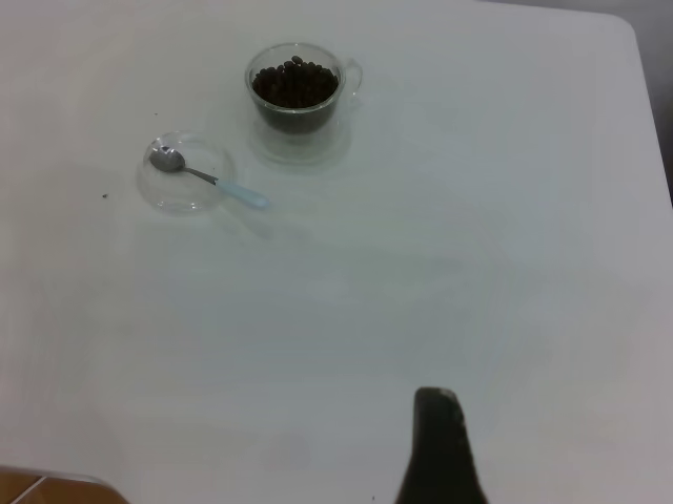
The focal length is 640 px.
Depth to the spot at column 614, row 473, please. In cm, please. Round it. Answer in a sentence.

In camera coordinates, the spot at column 614, row 473 has a depth of 46 centimeters.

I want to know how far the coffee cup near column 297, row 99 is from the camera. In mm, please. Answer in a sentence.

The range from the camera to the coffee cup near column 297, row 99 is 560 millimeters.

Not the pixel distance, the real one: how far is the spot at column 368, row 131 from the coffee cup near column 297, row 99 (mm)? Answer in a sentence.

Taking depth into account, the spot at column 368, row 131 and the coffee cup near column 297, row 99 are 96 millimeters apart.

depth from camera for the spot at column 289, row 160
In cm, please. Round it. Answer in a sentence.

The spot at column 289, row 160 sits 61 centimeters from the camera.

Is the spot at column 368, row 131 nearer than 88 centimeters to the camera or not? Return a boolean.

true

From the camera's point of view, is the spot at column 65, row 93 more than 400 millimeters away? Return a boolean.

true

